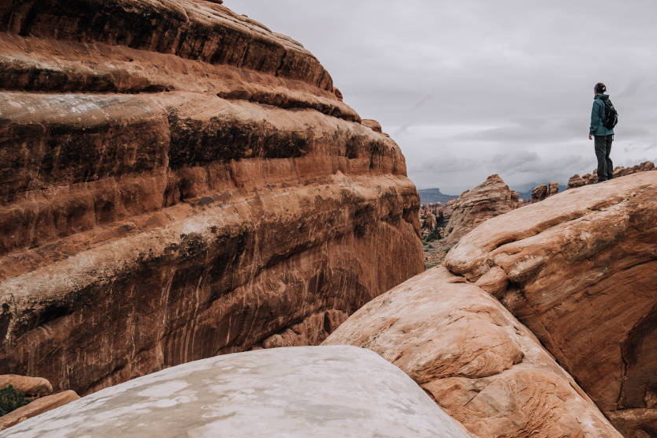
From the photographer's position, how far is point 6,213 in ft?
41.3

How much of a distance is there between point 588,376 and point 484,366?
5730mm

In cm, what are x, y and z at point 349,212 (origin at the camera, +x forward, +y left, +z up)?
(2372, -111, 29)

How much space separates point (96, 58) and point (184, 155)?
3572 mm

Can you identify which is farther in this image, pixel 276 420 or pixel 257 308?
pixel 257 308

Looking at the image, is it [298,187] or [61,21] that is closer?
[61,21]

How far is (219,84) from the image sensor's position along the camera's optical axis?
1906 cm

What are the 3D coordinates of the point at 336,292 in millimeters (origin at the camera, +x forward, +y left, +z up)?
(23197, -479, -3550)

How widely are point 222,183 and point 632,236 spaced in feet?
43.3

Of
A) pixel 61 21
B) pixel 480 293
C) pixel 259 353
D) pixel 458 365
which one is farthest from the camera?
pixel 61 21

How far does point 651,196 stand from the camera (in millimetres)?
10395

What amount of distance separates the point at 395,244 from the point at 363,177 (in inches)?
190

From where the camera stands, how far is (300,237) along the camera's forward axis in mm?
20345

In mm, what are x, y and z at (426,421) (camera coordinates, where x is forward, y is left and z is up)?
(4220, -897, -1842)

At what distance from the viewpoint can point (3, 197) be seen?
41.6 ft

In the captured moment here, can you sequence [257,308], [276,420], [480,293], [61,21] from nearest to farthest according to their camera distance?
[276,420]
[480,293]
[61,21]
[257,308]

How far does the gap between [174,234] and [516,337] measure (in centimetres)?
1105

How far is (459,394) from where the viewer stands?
648 centimetres

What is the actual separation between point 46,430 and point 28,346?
10.2 metres

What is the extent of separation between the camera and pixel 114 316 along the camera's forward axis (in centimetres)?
1408

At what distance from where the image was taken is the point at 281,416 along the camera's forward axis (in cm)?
374

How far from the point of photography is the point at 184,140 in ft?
54.1
